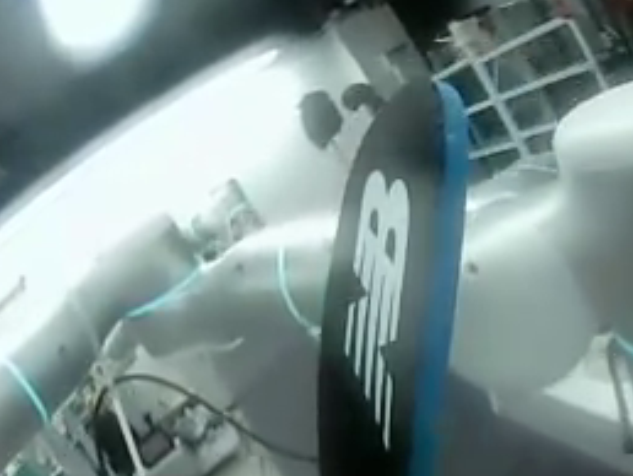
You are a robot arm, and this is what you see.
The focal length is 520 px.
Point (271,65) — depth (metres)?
About 4.83 m.
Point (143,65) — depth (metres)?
About 4.53 m.
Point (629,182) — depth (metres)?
About 0.18 m.
